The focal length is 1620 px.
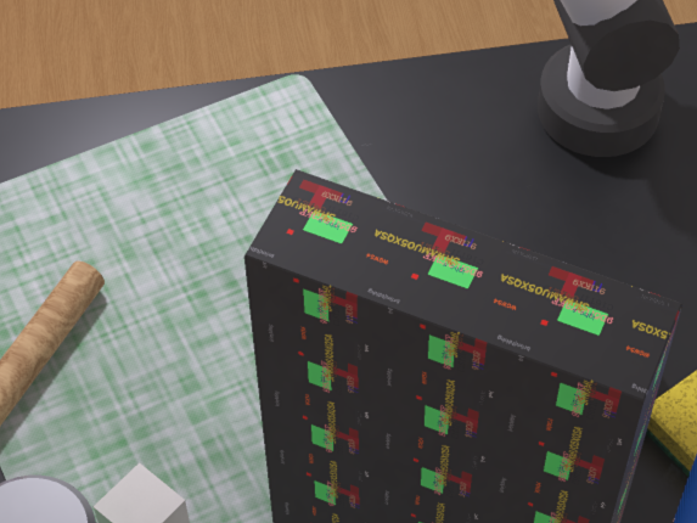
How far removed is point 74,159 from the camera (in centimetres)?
116.0

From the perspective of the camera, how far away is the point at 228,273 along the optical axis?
1101mm

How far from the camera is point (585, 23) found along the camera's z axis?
1.072 metres

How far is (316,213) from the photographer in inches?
30.55

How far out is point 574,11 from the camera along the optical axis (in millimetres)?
1063

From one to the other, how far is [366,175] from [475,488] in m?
0.357

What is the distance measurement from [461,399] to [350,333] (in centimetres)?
6.2

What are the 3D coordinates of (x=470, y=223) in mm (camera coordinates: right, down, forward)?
(85, -27, 1126)

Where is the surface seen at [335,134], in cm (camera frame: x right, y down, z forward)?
(-1.0, -9.2, 117.1)

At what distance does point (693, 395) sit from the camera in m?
1.015

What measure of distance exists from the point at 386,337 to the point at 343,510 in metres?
0.201

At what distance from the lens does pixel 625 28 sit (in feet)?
3.466

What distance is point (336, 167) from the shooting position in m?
1.154
